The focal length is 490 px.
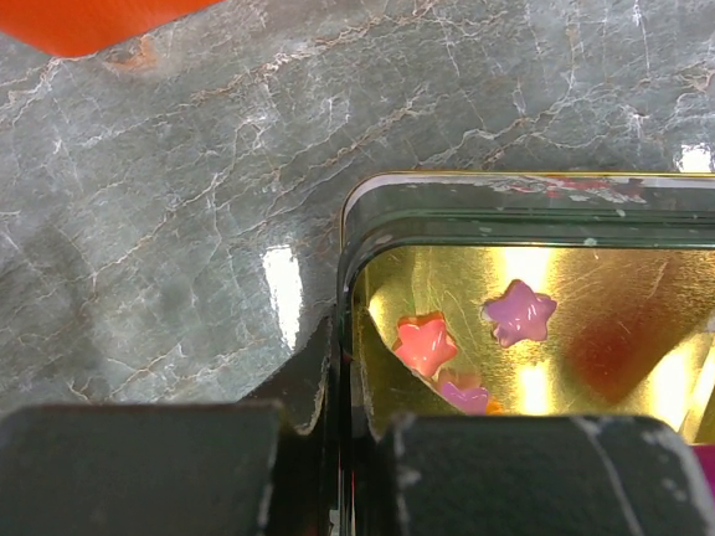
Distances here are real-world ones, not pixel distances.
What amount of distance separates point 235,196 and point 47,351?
0.10 meters

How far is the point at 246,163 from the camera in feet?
0.62

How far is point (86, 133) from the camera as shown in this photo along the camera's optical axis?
0.19m

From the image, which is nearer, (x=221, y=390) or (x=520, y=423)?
(x=520, y=423)

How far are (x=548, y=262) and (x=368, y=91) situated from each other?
0.09 metres

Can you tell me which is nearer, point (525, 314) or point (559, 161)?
point (525, 314)

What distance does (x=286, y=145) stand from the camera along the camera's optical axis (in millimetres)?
188

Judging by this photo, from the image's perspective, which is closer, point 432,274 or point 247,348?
point 432,274

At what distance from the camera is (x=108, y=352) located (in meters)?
0.20

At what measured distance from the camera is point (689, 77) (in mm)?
186

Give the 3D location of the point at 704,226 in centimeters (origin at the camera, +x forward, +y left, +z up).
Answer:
(11.7, -8.4, 1.0)

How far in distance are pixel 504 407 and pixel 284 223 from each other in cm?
10.6

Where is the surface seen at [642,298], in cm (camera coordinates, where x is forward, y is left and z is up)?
(16.2, -9.5, -1.0)

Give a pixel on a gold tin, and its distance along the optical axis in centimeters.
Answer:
(545, 201), 12.3 centimeters

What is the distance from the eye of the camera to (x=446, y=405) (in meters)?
0.08

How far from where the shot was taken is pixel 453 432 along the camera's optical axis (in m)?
0.03

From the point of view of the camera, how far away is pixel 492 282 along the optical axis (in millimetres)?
156

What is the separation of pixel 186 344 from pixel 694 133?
21.9cm
